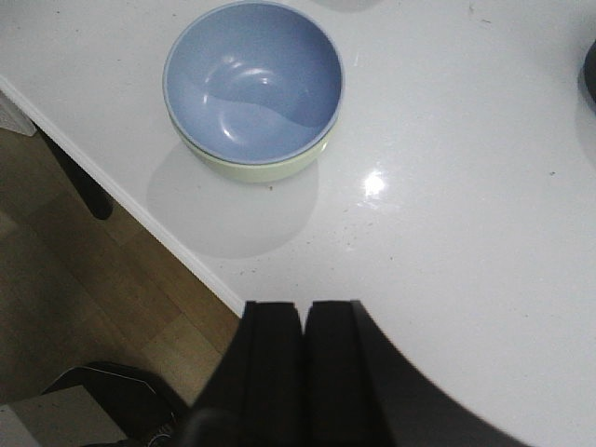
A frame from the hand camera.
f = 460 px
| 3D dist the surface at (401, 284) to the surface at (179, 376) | 0.918 m |
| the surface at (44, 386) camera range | 1.109 m |
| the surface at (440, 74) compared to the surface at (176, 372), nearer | the surface at (440, 74) |
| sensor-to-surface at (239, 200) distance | 0.378 m |
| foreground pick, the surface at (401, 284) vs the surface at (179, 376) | the surface at (401, 284) |
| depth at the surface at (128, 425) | 0.921 m |
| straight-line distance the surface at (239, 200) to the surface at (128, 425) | 0.750 m |
